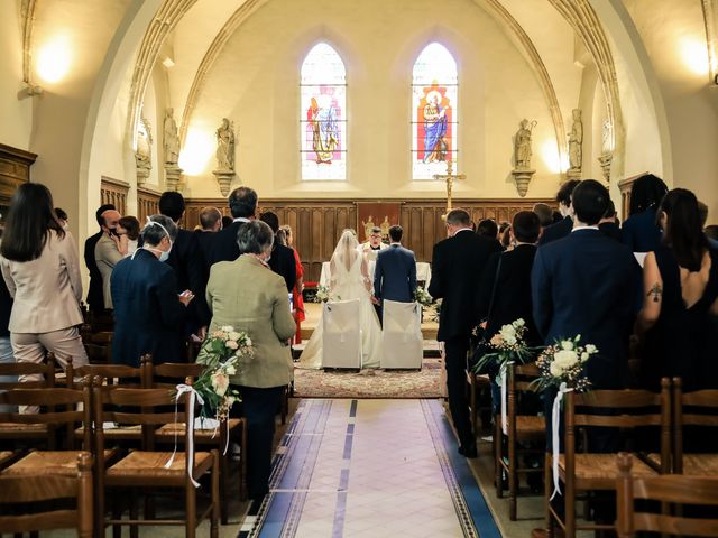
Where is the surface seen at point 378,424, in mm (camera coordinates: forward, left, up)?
(7746, -187, -1481)

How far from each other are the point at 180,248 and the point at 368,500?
2.36 m

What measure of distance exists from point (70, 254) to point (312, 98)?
16285mm

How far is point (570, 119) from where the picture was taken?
20.3 meters

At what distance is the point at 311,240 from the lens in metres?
20.8

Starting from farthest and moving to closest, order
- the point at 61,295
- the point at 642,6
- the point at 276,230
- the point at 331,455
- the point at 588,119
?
the point at 588,119, the point at 642,6, the point at 276,230, the point at 331,455, the point at 61,295

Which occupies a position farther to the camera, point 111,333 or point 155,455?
point 111,333

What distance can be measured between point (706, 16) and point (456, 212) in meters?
7.16

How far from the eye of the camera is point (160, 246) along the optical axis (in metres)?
5.27

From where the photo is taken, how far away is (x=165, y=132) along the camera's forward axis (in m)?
19.8

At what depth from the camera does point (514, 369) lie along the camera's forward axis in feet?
16.3

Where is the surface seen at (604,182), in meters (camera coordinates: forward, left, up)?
(18.77, -5.66, 2.01)

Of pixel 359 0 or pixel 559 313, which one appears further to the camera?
pixel 359 0

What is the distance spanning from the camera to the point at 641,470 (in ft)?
12.7

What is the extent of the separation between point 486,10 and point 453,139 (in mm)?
3301

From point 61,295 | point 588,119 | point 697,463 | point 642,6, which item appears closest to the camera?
point 697,463

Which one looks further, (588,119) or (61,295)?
(588,119)

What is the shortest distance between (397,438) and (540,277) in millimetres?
3325

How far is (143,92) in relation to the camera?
17172mm

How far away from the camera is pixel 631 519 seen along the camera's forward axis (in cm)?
236

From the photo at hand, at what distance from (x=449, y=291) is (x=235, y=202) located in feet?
6.21

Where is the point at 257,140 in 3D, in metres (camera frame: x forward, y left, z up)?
(20.86, 2.61, 3.30)

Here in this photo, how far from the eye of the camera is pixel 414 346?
10578 mm
